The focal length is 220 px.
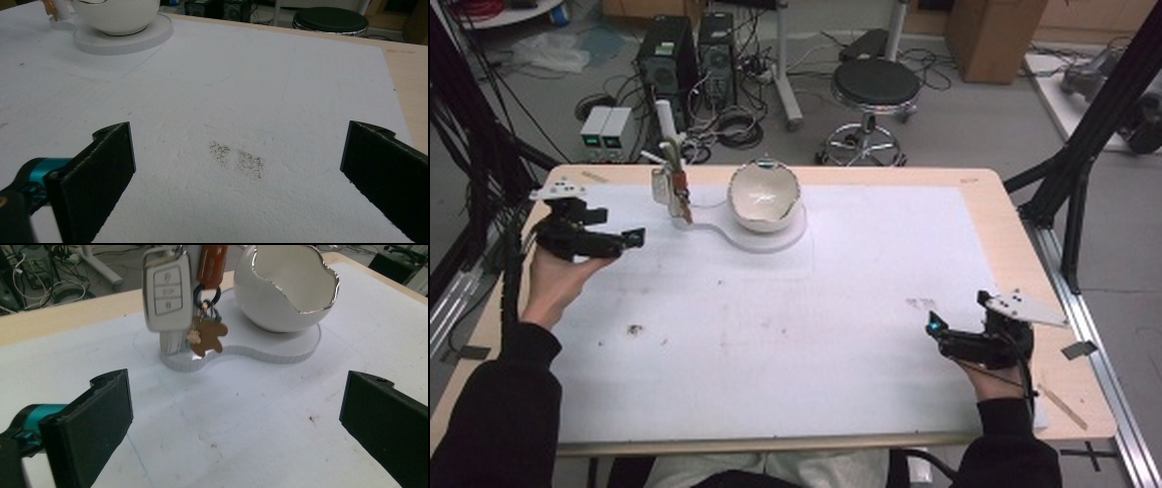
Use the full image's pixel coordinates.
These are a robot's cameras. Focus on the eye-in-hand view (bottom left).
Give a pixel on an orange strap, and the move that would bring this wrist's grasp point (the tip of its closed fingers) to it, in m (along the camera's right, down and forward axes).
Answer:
[211,263], offset (-0.012, -0.085, 0.055)

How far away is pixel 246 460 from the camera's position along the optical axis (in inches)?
7.72

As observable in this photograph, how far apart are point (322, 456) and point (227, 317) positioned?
20.2cm

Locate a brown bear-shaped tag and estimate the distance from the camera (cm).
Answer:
(205, 337), 21.6 cm

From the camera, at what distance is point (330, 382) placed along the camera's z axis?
279mm

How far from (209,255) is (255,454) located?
17.3 centimetres

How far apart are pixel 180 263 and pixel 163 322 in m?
0.049

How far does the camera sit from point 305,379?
0.899ft

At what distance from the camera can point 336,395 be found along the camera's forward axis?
26.6 centimetres

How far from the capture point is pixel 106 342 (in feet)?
0.851

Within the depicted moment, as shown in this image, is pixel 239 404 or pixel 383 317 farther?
pixel 383 317

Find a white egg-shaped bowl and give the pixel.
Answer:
(286, 287)

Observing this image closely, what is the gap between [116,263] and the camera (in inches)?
62.45

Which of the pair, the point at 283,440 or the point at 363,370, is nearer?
the point at 283,440

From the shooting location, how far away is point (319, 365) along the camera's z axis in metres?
0.297

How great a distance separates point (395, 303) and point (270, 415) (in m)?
0.459

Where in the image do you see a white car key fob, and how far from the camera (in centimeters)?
(166, 290), 17.1 centimeters

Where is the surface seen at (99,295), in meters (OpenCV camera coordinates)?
(-0.692, -0.422, 1.322)

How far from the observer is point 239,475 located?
0.187 meters

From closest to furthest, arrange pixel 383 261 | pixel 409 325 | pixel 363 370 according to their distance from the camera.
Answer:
1. pixel 363 370
2. pixel 409 325
3. pixel 383 261

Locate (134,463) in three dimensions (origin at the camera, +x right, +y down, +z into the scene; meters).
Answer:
(-0.065, 0.080, 0.179)
